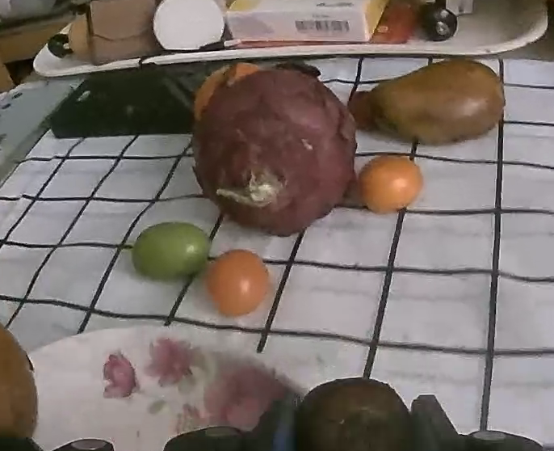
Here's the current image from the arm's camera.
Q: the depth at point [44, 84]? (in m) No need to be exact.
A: About 0.49 metres.
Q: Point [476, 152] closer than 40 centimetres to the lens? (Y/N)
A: Y.
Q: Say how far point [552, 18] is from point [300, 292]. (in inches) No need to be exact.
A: About 12 inches.
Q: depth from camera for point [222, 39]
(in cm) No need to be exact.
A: About 44 centimetres.
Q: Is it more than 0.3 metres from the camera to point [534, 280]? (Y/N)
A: N.
